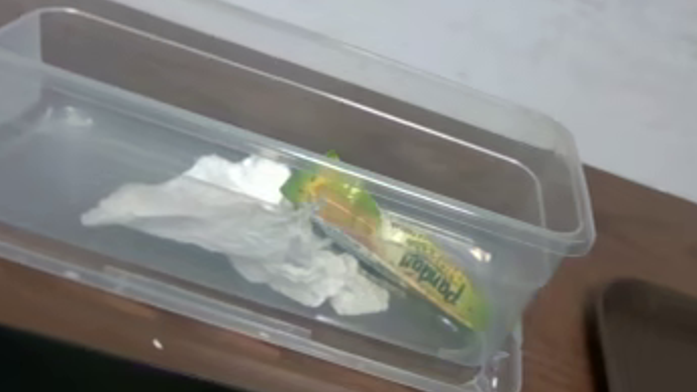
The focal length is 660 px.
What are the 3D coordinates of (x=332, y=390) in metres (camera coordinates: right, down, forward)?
(-0.007, 0.093, 0.311)

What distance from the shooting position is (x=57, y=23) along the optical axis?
15.80 inches

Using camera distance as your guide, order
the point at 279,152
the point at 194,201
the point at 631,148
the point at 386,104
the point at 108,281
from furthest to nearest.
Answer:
1. the point at 631,148
2. the point at 386,104
3. the point at 108,281
4. the point at 194,201
5. the point at 279,152

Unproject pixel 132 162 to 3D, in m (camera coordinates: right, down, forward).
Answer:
(-0.096, -0.015, 0.304)

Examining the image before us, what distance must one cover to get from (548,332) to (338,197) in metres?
0.180

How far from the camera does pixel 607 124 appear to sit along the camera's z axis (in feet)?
1.972

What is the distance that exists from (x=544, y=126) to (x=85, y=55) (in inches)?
10.85

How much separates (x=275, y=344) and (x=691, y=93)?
1.500 ft

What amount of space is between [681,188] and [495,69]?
224mm

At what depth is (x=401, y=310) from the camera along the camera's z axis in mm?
324

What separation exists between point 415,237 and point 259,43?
169mm

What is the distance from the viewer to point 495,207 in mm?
399

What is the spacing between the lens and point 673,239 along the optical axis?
0.537 metres

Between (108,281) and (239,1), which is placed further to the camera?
(239,1)

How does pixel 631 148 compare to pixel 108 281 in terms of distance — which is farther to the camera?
pixel 631 148

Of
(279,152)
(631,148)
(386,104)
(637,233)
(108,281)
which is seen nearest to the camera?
(279,152)

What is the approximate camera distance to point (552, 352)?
372 mm

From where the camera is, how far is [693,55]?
1.821 ft

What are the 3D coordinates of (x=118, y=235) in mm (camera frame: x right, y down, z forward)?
(-112, 20, 333)

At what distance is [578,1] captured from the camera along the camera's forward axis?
0.551m

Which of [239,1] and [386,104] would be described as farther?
[239,1]

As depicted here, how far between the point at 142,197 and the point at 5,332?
0.089 meters

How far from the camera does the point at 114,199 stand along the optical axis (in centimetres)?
31.9
